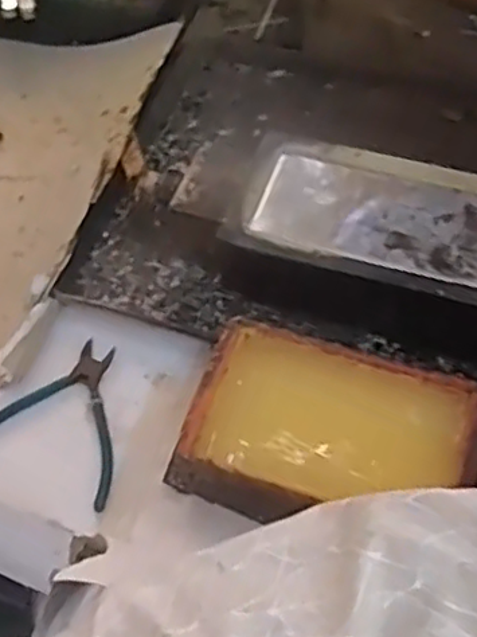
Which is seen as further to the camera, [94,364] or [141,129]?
[141,129]

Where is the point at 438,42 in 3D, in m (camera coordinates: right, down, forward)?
(0.238, -0.329, 0.947)

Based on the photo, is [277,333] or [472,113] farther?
[472,113]

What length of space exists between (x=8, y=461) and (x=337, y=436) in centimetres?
25.9

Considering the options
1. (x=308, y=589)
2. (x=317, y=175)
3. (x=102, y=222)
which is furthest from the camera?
(x=102, y=222)

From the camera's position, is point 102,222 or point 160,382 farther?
point 102,222

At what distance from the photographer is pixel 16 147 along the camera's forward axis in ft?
2.83

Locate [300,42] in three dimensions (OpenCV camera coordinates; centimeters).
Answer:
(7.7, -34.5, 98.3)

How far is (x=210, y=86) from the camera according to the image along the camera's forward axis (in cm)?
88.4

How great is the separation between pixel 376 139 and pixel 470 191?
0.16 meters

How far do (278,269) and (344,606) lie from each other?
432 mm

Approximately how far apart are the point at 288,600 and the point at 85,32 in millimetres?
795

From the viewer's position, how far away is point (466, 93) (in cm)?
86.3

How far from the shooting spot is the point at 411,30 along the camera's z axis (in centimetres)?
95.4

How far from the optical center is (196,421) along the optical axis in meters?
0.58

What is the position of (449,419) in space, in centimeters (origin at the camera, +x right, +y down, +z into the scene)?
(15.1, 7.3, 58.3)

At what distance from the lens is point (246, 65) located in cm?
90.1

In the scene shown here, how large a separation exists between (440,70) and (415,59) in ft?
0.13

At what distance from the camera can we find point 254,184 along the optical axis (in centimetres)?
69.0

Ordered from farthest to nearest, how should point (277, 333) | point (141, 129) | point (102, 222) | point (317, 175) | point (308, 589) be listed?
1. point (141, 129)
2. point (102, 222)
3. point (317, 175)
4. point (277, 333)
5. point (308, 589)

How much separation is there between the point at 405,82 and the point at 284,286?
30.7 cm

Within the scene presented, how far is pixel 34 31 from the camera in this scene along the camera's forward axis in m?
0.92

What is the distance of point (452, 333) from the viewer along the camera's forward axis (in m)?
0.69
